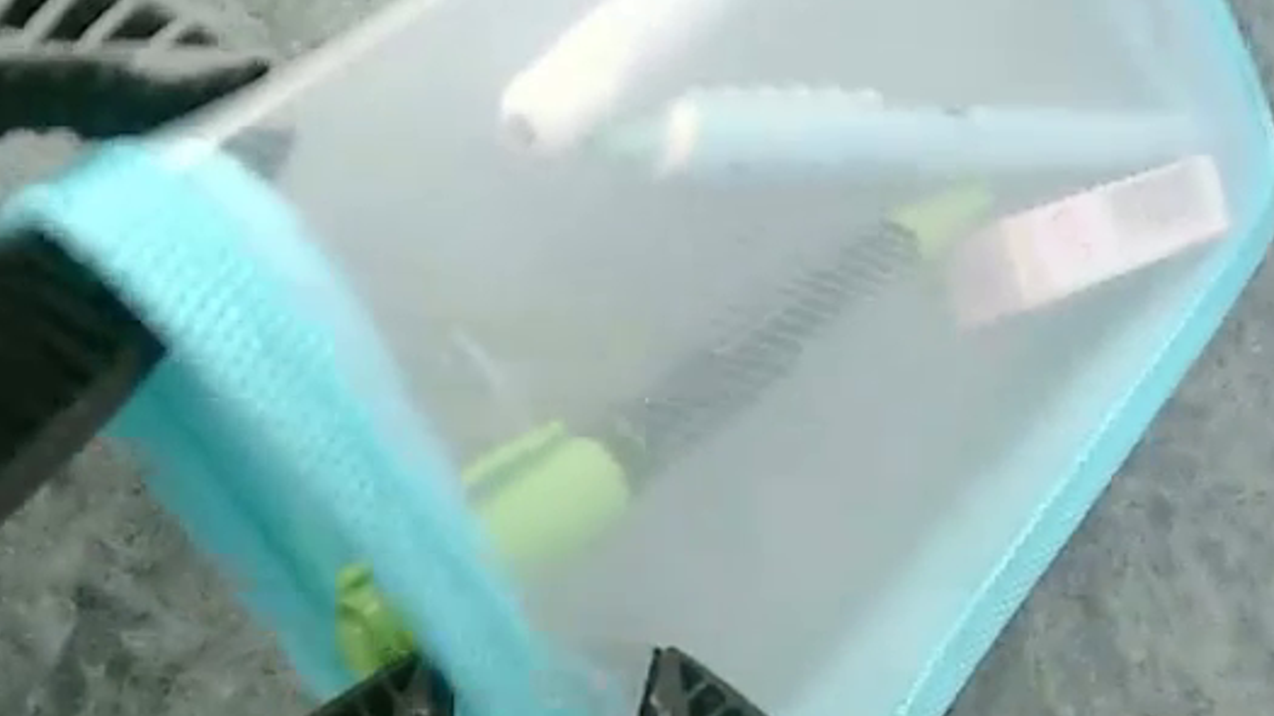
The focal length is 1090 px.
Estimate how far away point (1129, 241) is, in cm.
22.1
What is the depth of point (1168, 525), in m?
0.23
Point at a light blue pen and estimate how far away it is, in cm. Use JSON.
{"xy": [894, 132], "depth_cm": 20.2}
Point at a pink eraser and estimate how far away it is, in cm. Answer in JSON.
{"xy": [1088, 236], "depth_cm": 21.8}
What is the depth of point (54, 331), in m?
0.10
